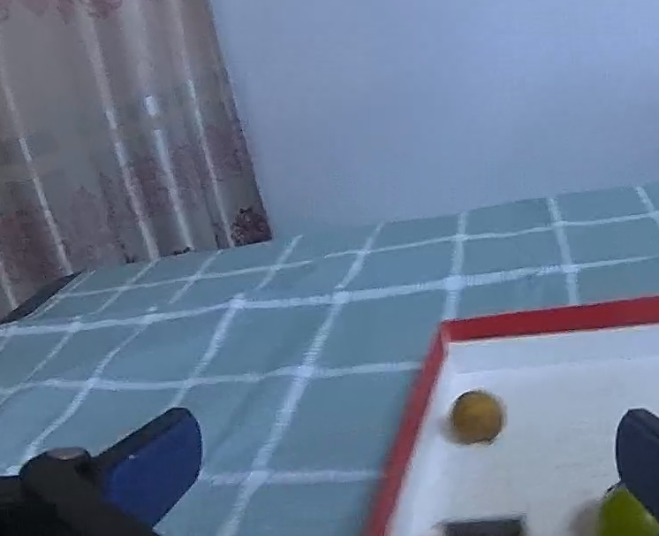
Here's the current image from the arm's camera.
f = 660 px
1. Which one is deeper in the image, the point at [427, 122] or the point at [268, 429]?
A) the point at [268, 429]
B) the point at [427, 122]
B
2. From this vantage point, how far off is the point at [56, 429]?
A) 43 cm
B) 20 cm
A
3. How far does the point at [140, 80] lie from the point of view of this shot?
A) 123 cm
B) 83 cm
A
